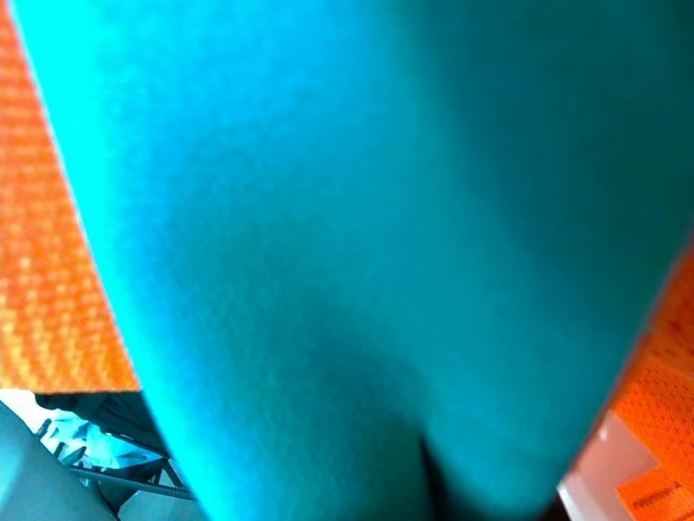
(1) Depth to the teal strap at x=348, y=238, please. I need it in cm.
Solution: ~6 centimeters
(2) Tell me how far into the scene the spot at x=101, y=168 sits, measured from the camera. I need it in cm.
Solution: ~5 centimeters
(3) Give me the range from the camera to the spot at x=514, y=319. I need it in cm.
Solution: ~6 centimeters
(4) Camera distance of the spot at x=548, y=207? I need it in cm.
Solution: ~6 centimeters
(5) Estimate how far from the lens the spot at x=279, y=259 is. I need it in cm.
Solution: ~5 centimeters
